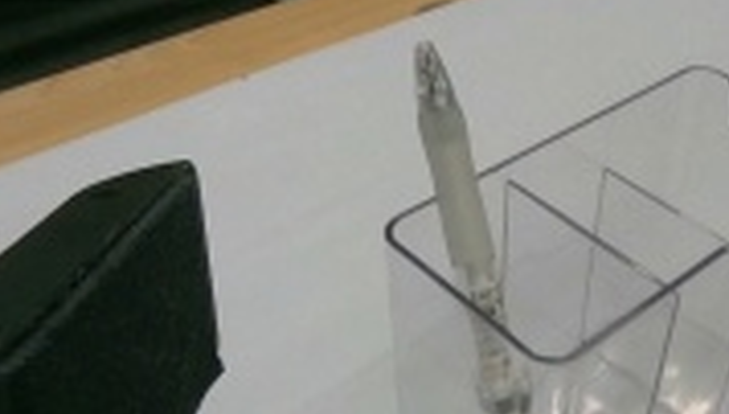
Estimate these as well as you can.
Q1. Need depth of the spot at pixel (563, 38) from the camera.
A1. From the viewpoint of this photo, the spot at pixel (563, 38) is 0.501 meters away.

Q2. Depth to the spot at pixel (403, 55), please.
A2. From where the picture was taken, the spot at pixel (403, 55) is about 0.494 meters away.

Q3. How far is the spot at pixel (624, 67) away from the spot at pixel (571, 79)?
A3. The spot at pixel (624, 67) and the spot at pixel (571, 79) sit about 0.033 meters from each other.

Q4. How far is the spot at pixel (75, 79) from where the picture was taken?
A4. The spot at pixel (75, 79) sits 0.525 meters from the camera.

Q5. Work out how far the spot at pixel (653, 252) is from the camera's viewpoint.
A5. The depth of the spot at pixel (653, 252) is 0.256 meters.

